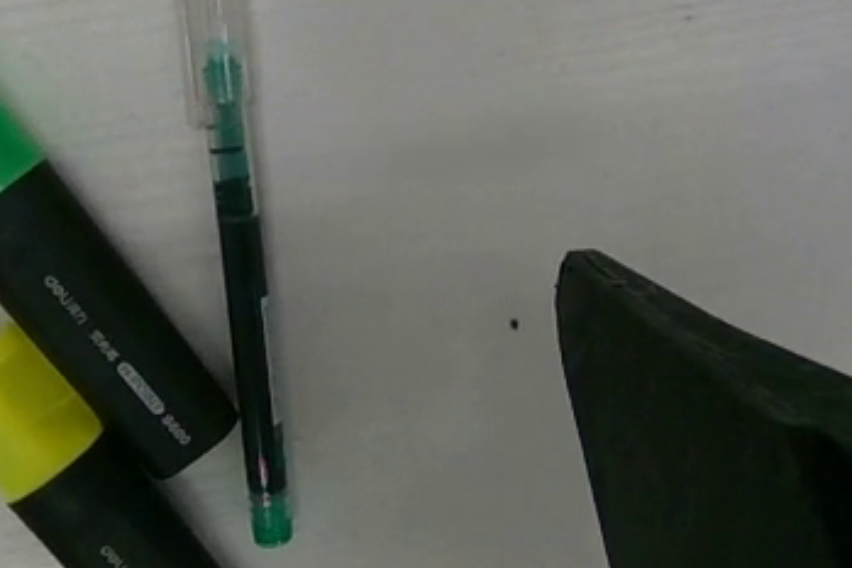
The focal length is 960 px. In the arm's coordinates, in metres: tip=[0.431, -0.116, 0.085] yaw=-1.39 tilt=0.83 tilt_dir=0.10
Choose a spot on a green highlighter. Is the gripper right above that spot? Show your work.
Green highlighter: pixel (47, 293)
Where the gripper would land: (252, 217)
Offset right in the image ≈ -0.043 m
Offset up in the image ≈ -0.015 m
Image right, in the arm's axes = (cos(yaw), sin(yaw)) = (cos(-1.39), sin(-1.39)) = (0.180, -0.984)
Image up, in the arm's axes = (-sin(yaw), cos(yaw)) = (0.984, 0.180)
Move = offset right × image right + offset up × image up = -0.043 × (0.180, -0.984) + (-0.015) × (0.984, 0.180) = (-0.022, 0.040) m
New position = tip + move = (0.431, -0.116) + (-0.022, 0.040) = (0.409, -0.076) m
Length of the move = √((-0.022)² + 0.040²) = 0.046 m
Lined up (within 0.02 m)? 0.046 ≥ 0.02, so no
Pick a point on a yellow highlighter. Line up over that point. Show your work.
Yellow highlighter: pixel (111, 532)
Where the gripper would land: (252, 217)
Offset right in the image ≈ -0.031 m
Offset up in the image ≈ -0.069 m
Image right, in the arm's axes = (cos(yaw), sin(yaw)) = (cos(-1.39), sin(-1.39)) = (0.180, -0.984)
Image up, in the arm's axes = (-sin(yaw), cos(yaw)) = (0.984, 0.180)
Move = offset right × image right + offset up × image up = -0.031 × (0.180, -0.984) + (-0.069) × (0.984, 0.180) = (-0.073, 0.018) m
New position = tip + move = (0.431, -0.116) + (-0.073, 0.018) = (0.358, -0.098) m
Length of the move = √((-0.073)² + 0.018²) = 0.075 m
Lined up to begin with (within 0.02 m)? 0.075 ≥ 0.02, so no
